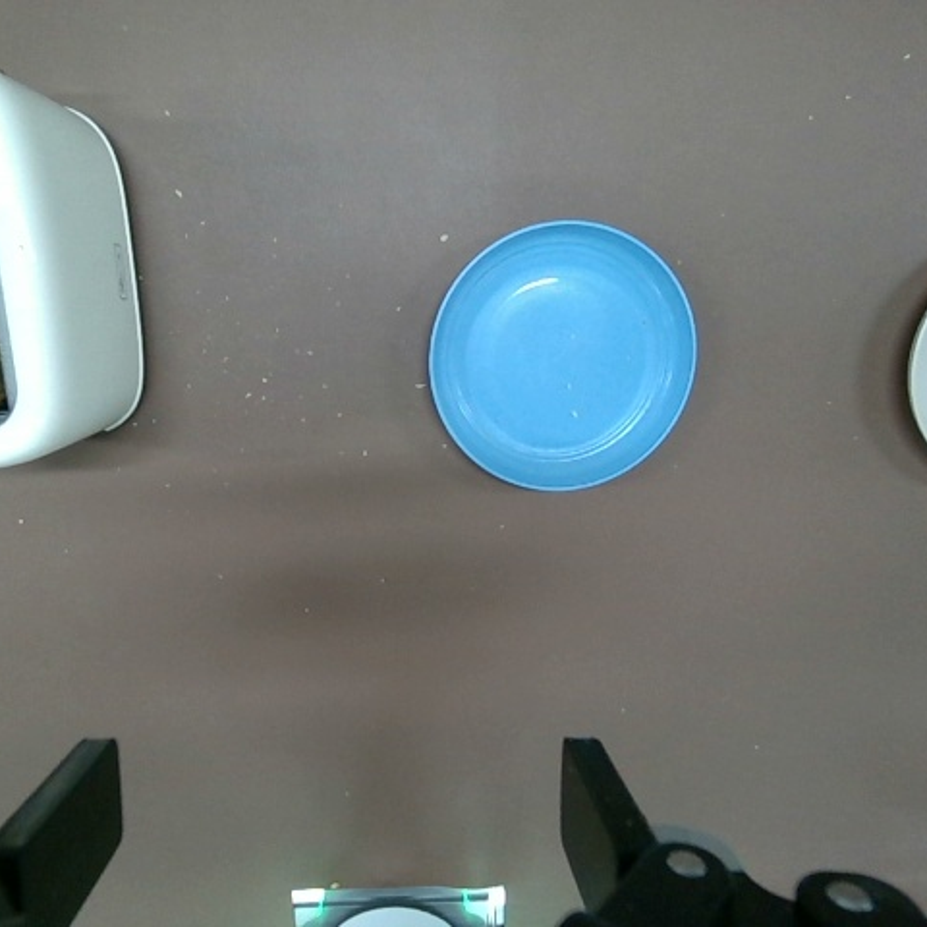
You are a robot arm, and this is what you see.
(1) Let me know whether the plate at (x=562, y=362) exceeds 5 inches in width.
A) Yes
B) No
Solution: A
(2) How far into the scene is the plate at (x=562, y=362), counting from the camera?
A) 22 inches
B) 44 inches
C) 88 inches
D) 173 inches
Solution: A
